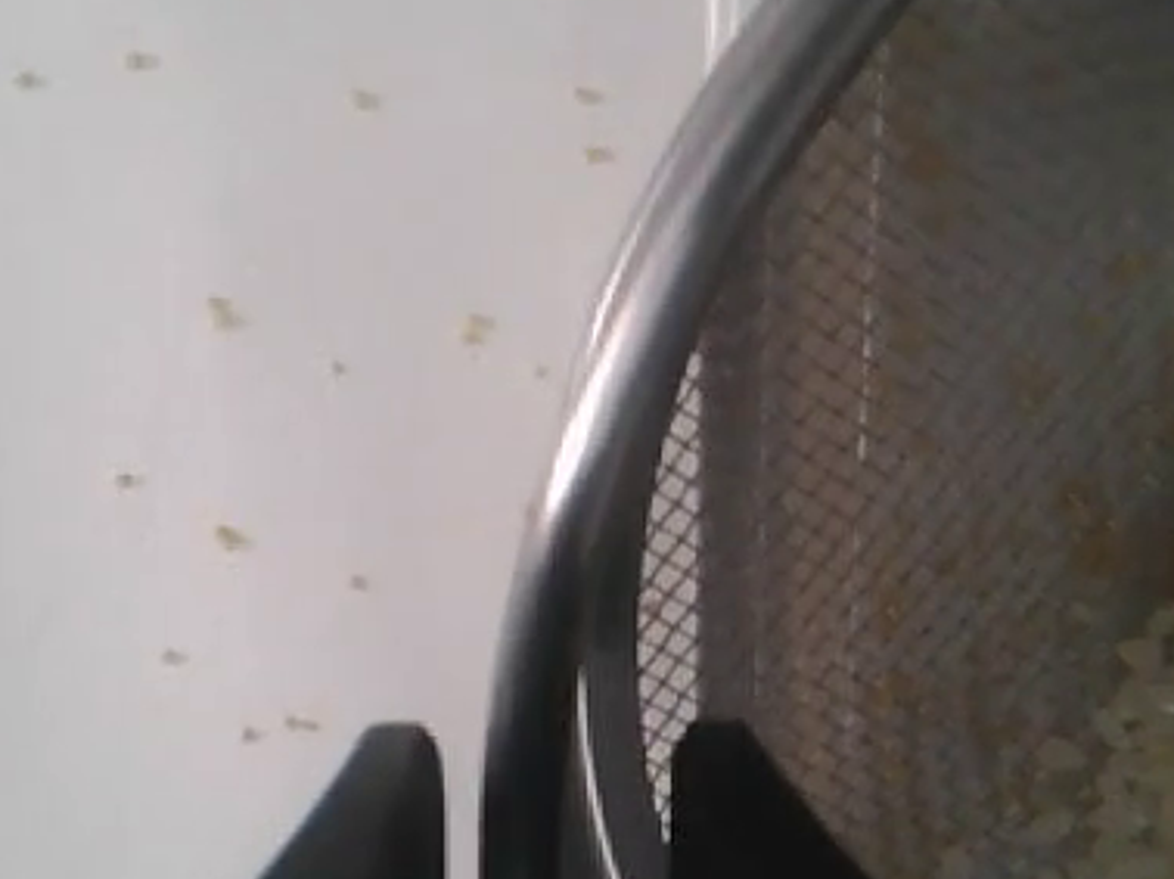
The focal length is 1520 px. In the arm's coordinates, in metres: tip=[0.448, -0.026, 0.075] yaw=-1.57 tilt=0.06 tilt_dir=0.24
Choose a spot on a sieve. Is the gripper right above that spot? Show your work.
Sieve: pixel (1079, 172)
Spot straight below the gripper: (553, 835)
Gap right in the picture ≈ 0.052 m
Gap up in the picture ≈ 0.046 m
Picture right, in the arm's axes = (cos(yaw), sin(yaw)) = (cos(-1.57), sin(-1.57)) = (0.001, -1.000)
Picture up, in the arm's axes = (-sin(yaw), cos(yaw)) = (1.000, 0.001)
Move = gap right × picture right + gap up × picture up = 0.052 × (0.001, -1.000) + 0.046 × (1.000, 0.001) = (0.046, -0.052) m
Target = tip + move = (0.448, -0.026) + (0.046, -0.052) = (0.494, -0.078) m
Length of the move = √(0.046² + (-0.052)²) = 0.069 m
Lined up (within 0.02 m)? 0.069 ≥ 0.02, so no
